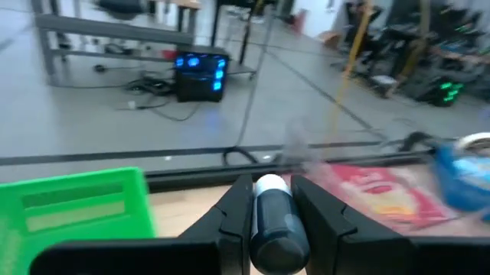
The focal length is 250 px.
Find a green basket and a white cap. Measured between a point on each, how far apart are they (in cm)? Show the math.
Green basket: at (87, 205), depth ≈ 23.7 cm
White cap: at (271, 182), depth ≈ 9.5 cm
Difference in the image plane ≈ 17.0 cm
Depth difference = 23.7 - 9.5 = 14.2 cm
Straight-line distance = √(difference in the image plane² + depth difference²) = √(17.0² + 14.2²) = 22.2 cm
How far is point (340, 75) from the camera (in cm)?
437.3
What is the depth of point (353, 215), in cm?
6.8
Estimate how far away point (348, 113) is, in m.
2.960
